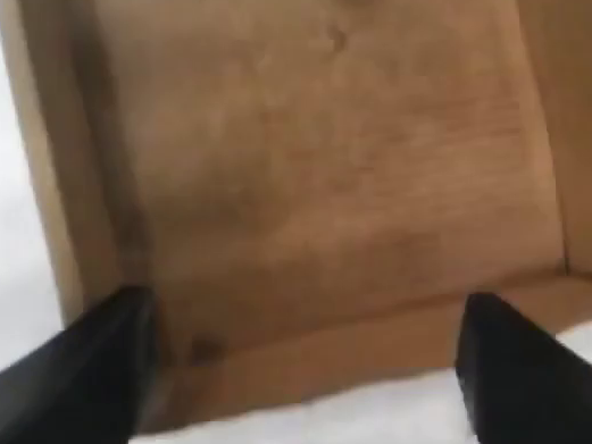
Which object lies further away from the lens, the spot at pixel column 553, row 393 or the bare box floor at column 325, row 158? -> That would be the bare box floor at column 325, row 158.
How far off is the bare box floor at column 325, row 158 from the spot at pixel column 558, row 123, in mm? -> I get 76 millimetres.
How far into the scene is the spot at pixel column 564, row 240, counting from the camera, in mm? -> Roughly 185 millimetres.
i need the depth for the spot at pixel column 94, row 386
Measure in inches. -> About 3.6 inches from the camera.
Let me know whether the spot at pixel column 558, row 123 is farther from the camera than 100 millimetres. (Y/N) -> Y
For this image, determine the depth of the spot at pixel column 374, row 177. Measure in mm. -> It's 173 millimetres away.
